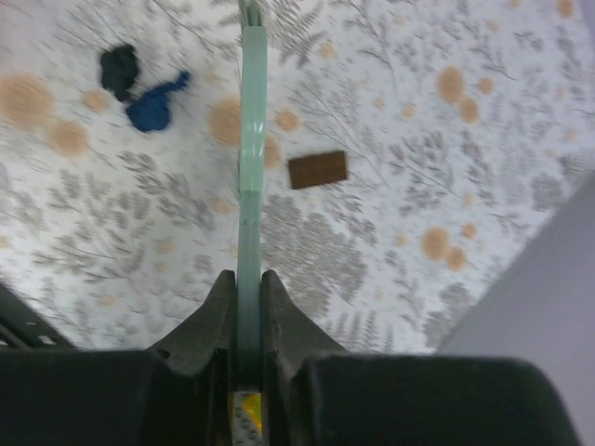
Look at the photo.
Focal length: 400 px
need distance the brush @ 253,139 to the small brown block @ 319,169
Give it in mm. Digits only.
248
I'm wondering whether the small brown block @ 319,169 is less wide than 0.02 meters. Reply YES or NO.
NO
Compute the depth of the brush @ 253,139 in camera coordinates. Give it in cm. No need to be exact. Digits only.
15
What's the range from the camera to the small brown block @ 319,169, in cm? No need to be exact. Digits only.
39
